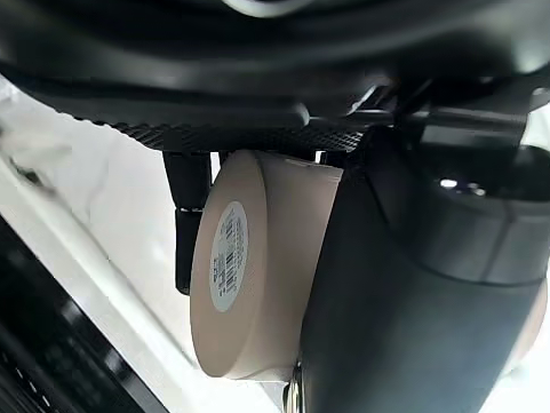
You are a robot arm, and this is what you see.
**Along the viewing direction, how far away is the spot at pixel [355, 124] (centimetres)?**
7.6 centimetres

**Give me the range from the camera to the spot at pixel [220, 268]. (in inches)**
3.9 inches

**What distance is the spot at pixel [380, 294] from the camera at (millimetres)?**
61 millimetres

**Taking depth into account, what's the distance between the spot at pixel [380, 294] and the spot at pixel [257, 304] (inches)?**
1.2 inches

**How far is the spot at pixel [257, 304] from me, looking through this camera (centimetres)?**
7.9 centimetres

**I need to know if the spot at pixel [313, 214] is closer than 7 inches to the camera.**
yep

